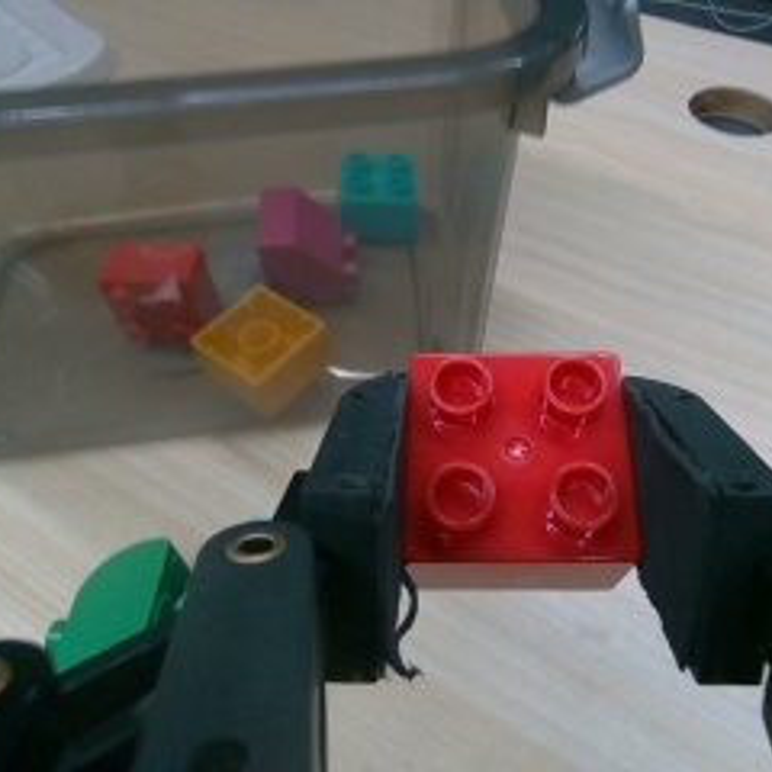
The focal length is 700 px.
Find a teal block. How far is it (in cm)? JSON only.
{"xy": [377, 181], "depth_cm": 15.8}
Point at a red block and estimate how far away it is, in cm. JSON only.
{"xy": [156, 281], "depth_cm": 17.1}
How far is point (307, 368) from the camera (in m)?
0.214
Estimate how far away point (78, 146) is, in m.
0.128
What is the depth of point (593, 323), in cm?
27.1
